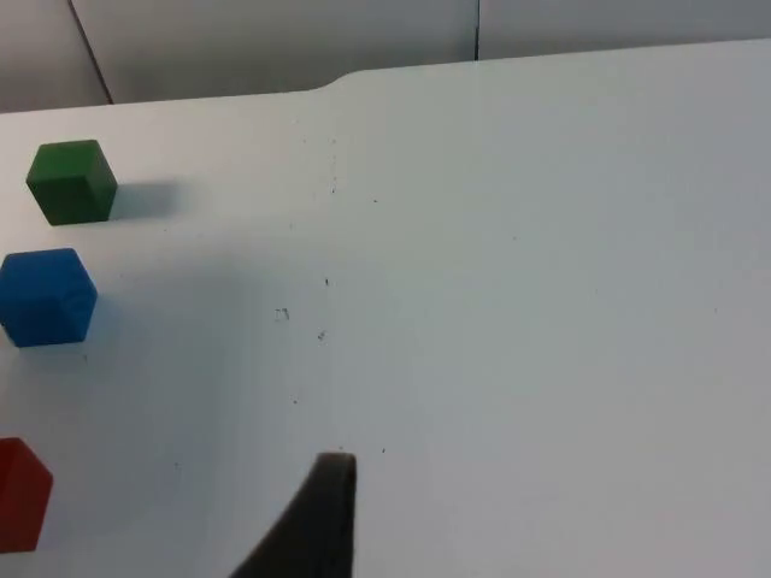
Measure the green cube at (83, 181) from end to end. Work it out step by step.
Real size ≈ 7.2 cm
Edges: (28, 186), (114, 179)
Apparent size = √((114 − 28)² + (186 − 179)²) = 86 px
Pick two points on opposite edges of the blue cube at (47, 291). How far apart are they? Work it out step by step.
Real size ≈ 7.1 cm
Edges: (44, 250), (51, 345)
Apparent size = √((51 − 44)² + (345 − 250)²) = 95 px
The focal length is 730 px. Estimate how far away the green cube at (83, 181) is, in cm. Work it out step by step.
Depth = focal length × real size / apparent size = 730 × 7.2 / 86 = 61.1 cm
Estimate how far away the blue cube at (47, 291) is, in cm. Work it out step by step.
Depth = focal length × real size / apparent size = 730 × 7.1 / 95 = 54.6 cm
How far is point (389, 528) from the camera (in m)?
0.444
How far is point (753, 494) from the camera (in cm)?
44.3
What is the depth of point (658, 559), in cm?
42.1
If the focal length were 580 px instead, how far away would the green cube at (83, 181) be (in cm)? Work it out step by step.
Depth = focal length × real size / apparent size = 580 × 7.2 / 86 = 48.6 cm
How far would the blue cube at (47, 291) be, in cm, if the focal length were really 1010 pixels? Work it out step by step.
Depth = focal length × real size / apparent size = 1010 × 7.1 / 95 = 75.5 cm
